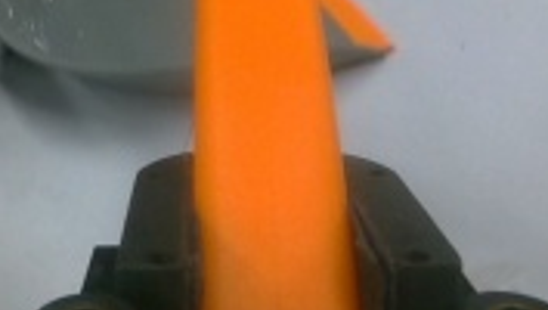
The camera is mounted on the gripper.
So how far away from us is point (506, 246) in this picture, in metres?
0.219 metres
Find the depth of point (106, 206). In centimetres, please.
24.4 centimetres
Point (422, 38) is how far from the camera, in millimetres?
286 millimetres
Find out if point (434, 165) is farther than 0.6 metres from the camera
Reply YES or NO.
NO
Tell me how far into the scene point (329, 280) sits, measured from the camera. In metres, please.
0.082 metres
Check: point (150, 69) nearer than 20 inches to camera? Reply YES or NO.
YES
